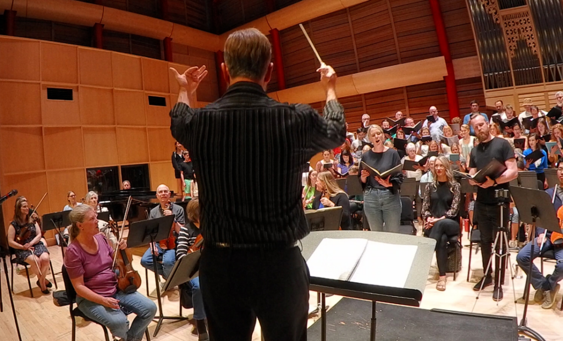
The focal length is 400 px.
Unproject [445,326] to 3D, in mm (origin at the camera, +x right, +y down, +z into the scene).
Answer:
(1079, 1031, 2627)

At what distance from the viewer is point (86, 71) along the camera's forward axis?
374 inches

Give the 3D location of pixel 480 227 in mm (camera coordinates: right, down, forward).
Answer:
(2005, 578, 4008)

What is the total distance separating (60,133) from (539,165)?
9635 mm

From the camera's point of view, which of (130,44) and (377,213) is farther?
(130,44)

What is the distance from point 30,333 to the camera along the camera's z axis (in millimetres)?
4027

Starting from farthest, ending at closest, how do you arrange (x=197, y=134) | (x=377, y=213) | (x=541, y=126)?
(x=541, y=126)
(x=377, y=213)
(x=197, y=134)

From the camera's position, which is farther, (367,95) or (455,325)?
(367,95)

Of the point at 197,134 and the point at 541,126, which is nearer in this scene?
the point at 197,134

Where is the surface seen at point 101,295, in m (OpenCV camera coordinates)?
(-1.44, 1.00, 3.18)

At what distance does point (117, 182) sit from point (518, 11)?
35.0 ft

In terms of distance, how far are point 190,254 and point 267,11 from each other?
11208mm

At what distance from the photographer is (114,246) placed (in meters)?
4.10

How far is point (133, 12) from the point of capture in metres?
11.6

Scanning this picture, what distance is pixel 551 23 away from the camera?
9242mm

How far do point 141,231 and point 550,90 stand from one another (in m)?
9.76

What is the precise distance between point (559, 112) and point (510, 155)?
14.7 feet

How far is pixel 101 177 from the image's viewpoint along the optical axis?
32.7ft

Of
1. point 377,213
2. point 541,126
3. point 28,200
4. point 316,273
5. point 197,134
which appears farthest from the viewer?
point 28,200

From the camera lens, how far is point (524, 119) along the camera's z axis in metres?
7.61

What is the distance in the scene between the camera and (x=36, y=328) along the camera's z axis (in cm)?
416

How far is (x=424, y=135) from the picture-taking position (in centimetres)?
860

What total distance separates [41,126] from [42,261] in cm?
446
